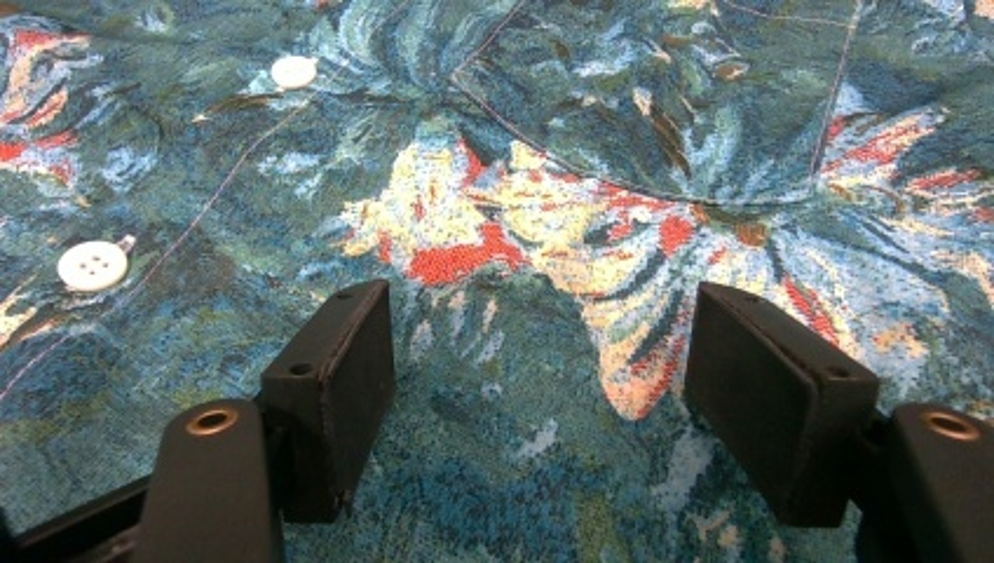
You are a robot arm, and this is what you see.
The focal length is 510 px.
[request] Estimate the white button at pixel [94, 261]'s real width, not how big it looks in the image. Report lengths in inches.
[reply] Approximately 0.6 inches.
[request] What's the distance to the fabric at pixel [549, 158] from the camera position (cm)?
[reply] Approximately 13.5 centimeters.
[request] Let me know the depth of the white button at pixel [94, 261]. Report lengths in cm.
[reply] Approximately 12.2 centimeters.
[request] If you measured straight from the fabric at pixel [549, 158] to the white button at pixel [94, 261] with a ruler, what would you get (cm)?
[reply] Approximately 11.5 centimeters.
